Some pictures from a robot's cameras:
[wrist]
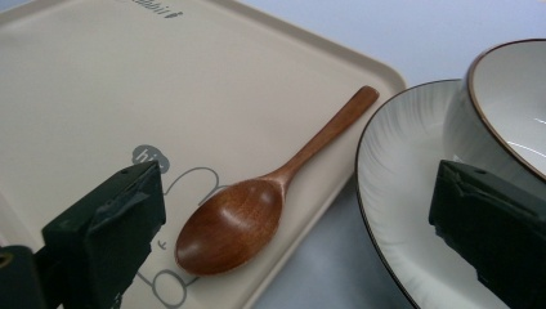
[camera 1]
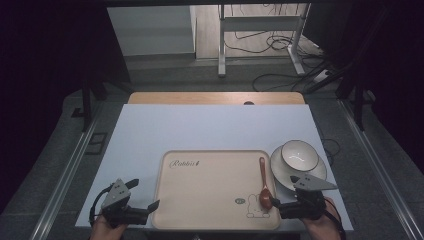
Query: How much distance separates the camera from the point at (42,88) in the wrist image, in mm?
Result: Around 236 mm
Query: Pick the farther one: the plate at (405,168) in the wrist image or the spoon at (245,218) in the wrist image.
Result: The plate
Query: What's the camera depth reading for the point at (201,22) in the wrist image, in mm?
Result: Around 293 mm
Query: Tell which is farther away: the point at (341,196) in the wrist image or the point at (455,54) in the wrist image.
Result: The point at (455,54) in the wrist image
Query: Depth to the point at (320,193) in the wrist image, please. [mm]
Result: Around 176 mm
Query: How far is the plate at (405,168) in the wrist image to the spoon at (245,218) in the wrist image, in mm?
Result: Around 107 mm
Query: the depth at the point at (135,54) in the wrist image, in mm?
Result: Around 262 mm
